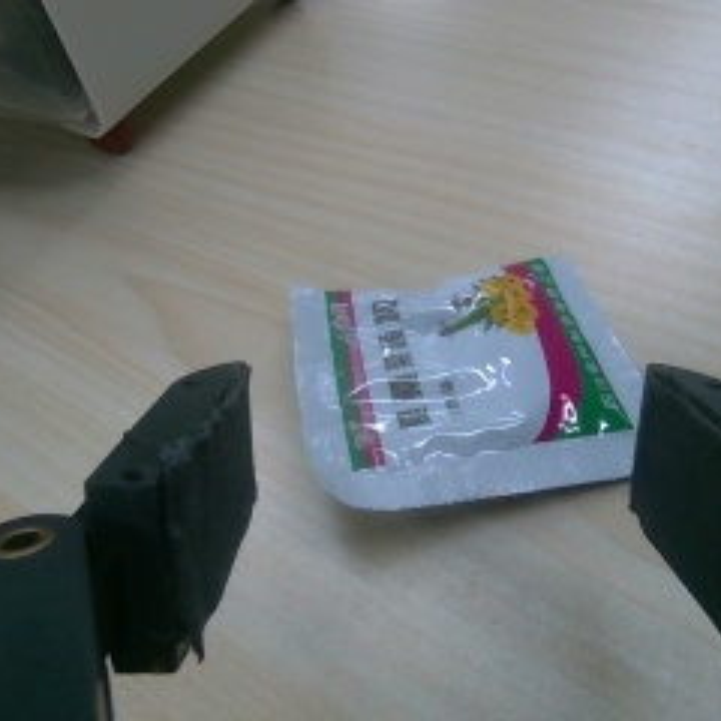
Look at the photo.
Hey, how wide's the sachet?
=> Close to 8.2cm.
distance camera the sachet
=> About 15.3cm from the camera.
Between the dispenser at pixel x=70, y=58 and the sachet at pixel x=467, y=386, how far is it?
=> Close to 15.6cm.
